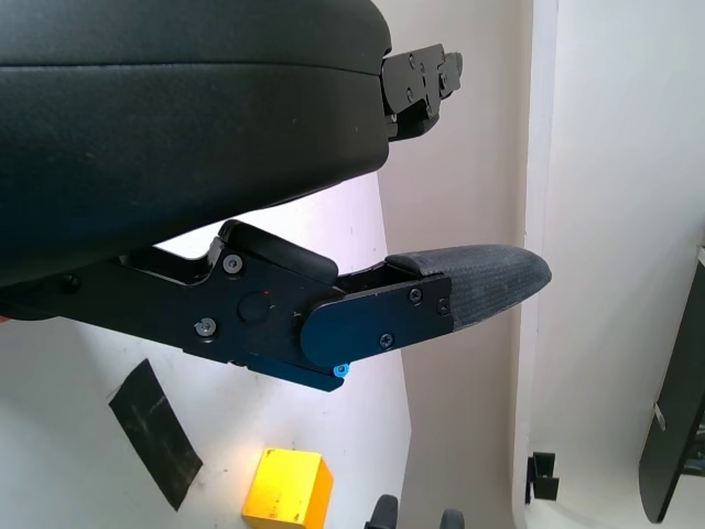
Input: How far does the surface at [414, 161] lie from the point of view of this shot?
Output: The surface at [414, 161] has a depth from the camera of 628 mm.
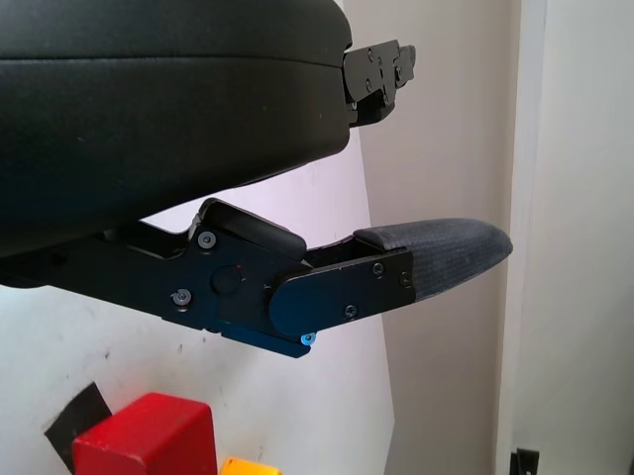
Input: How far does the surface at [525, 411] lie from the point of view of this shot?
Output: The surface at [525, 411] has a depth from the camera of 756 mm.
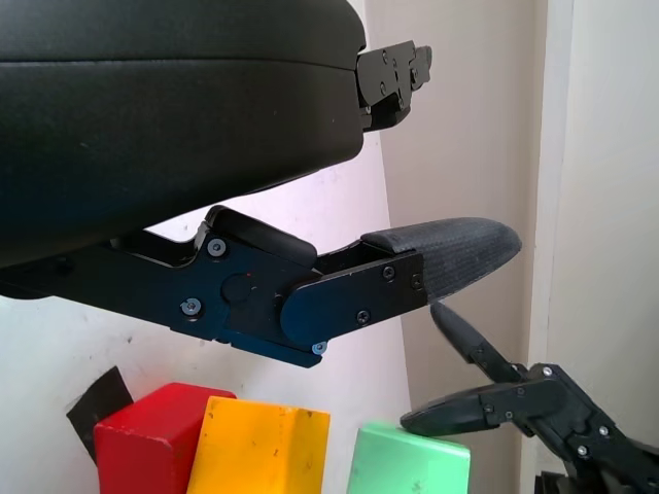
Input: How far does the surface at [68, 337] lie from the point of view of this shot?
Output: The surface at [68, 337] has a depth from the camera of 161 mm.
